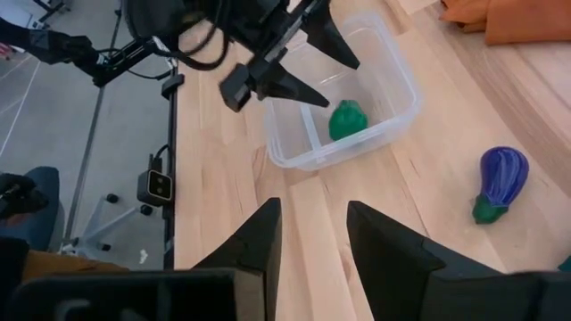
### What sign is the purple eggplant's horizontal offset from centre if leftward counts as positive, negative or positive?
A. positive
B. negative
B

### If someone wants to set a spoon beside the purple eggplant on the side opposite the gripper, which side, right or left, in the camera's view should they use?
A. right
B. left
A

